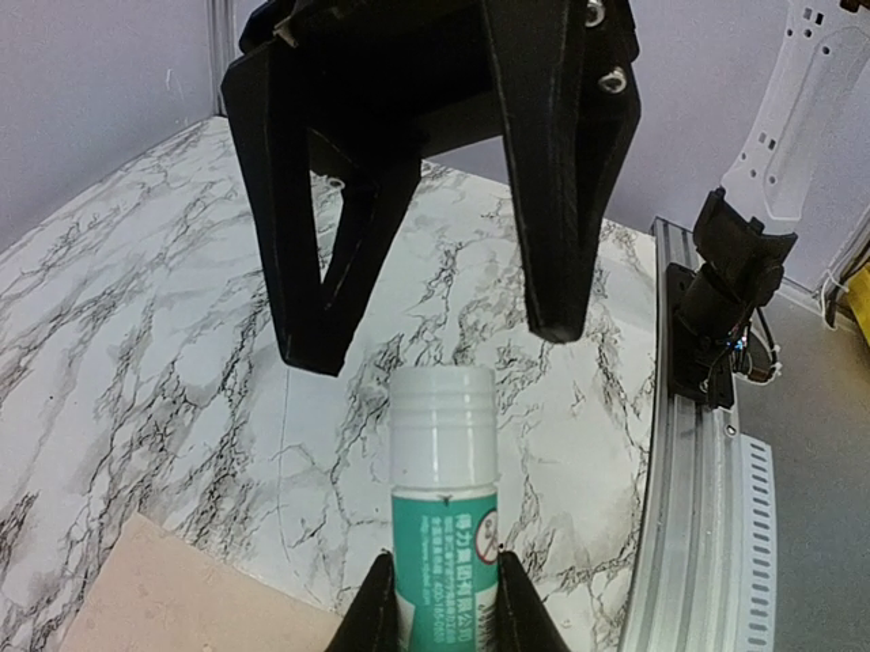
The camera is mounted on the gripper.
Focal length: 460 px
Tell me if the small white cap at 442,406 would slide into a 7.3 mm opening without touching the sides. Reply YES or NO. NO
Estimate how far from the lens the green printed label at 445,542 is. About 0.070 m.
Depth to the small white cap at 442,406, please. Roughly 0.074 m from the viewpoint.
